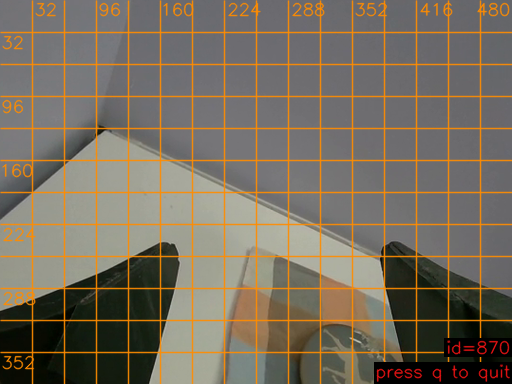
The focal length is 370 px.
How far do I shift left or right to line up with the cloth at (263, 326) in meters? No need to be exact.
left: 0.04 m

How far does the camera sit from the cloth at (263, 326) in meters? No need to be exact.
approx. 0.55 m

